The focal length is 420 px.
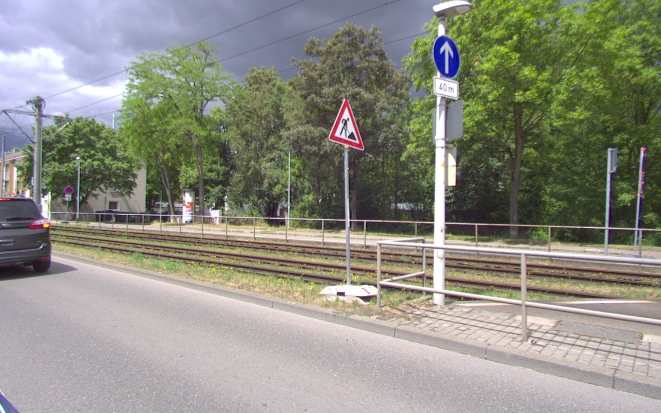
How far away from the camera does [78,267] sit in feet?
33.3

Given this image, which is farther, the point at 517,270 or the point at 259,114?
the point at 259,114

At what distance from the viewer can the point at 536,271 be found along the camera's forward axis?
10.2 m

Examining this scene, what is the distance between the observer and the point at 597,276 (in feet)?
28.4

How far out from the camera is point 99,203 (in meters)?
55.0

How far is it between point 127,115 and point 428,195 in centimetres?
2397

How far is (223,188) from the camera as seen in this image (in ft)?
157

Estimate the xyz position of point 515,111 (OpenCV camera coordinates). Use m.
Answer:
(8.40, -4.19, 18.97)

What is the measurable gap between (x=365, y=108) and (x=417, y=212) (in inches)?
438

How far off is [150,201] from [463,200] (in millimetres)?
56247

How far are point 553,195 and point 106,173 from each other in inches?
1838

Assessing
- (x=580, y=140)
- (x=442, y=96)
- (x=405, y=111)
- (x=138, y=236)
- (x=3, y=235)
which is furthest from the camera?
(x=405, y=111)

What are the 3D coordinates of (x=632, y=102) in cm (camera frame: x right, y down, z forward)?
(1419, -476, 1961)

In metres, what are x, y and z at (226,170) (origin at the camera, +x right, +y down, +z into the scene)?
(-11.75, -3.93, 47.82)

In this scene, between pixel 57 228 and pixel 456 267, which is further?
pixel 456 267

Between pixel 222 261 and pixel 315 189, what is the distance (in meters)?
18.1

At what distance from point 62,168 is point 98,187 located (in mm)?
4179

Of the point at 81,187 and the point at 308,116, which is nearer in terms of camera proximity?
the point at 308,116

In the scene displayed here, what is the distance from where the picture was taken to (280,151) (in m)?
36.8

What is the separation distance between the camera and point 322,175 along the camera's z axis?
108 feet

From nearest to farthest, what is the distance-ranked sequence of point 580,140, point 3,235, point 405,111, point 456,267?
point 3,235 → point 456,267 → point 580,140 → point 405,111

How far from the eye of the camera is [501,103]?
17079 mm

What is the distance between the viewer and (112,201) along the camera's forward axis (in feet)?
184
